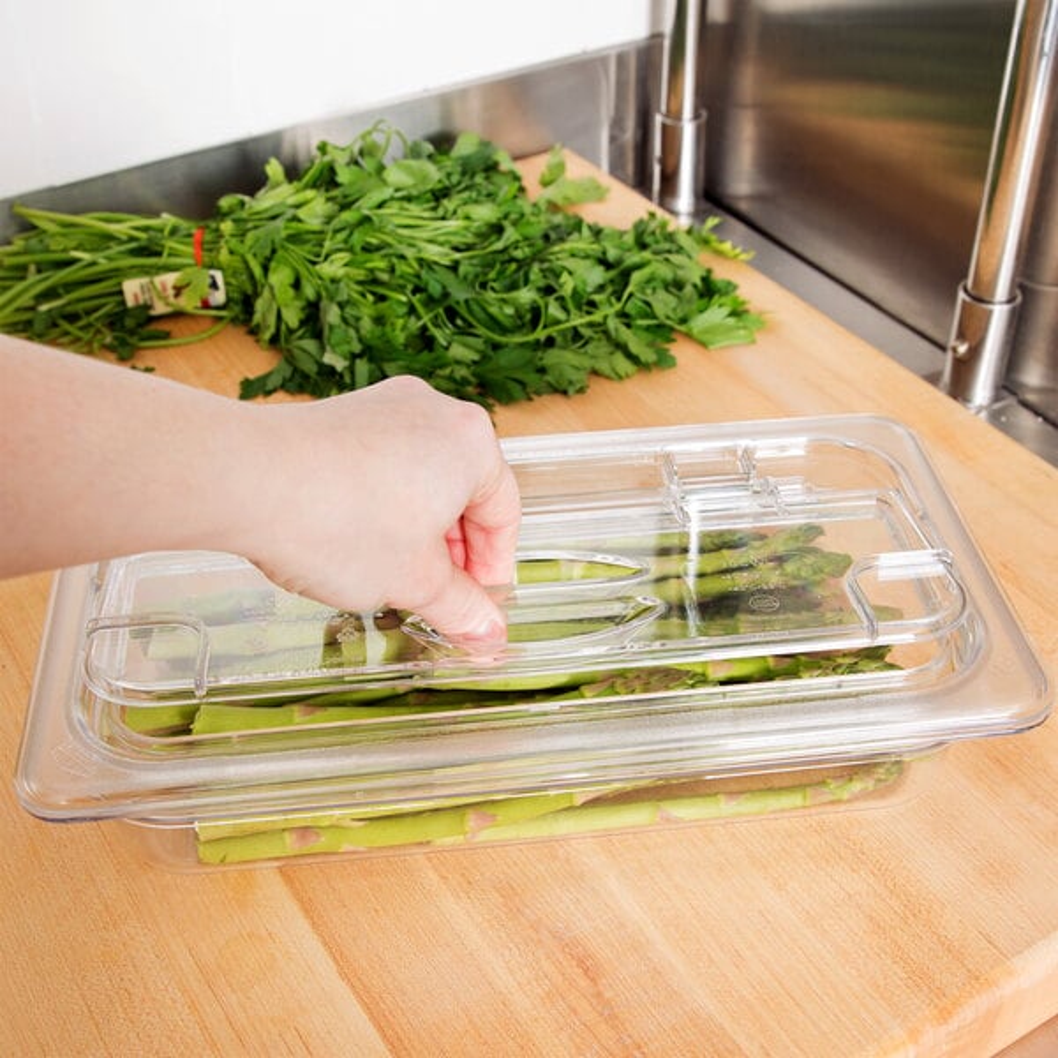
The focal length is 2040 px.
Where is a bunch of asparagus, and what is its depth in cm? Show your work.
Position in the image: (685, 614)
Endpoints: (129, 725), (886, 651)
Size in the image = √((886 - 129)² + (725 - 651)²) = 761 px
True size ≈ 24.6 cm
Depth = focal length × true size / size in the image = 2040 × 24.6 / 761 = 65.9 cm
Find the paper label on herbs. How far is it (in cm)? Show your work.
Position in the image: (175, 291)
Endpoints: (124, 293), (224, 290)
Size in the image = √((224 - 124)² + (293 - 290)²) = 100 px
True size ≈ 4.6 cm
Depth = focal length × true size / size in the image = 2040 × 4.6 / 100 = 93.8 cm
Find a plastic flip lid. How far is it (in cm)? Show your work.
Position in the image: (589, 656)
Endpoints: (32, 720), (991, 579)
Size in the image = √((991 - 32)² + (720 - 579)²) = 969 px
True size ≈ 31.1 cm
Depth = focal length × true size / size in the image = 2040 × 31.1 / 969 = 65.5 cm
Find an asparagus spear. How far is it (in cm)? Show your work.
Position in the image: (531, 820)
Endpoints: (198, 852), (896, 778)
Size in the image = √((896 - 198)² + (852 - 778)²) = 702 px
True size ≈ 22.6 cm
Depth = focal length × true size / size in the image = 2040 × 22.6 / 702 = 65.7 cm
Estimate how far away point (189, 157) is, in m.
1.005
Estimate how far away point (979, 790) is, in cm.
67.7
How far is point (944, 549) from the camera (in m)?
0.679
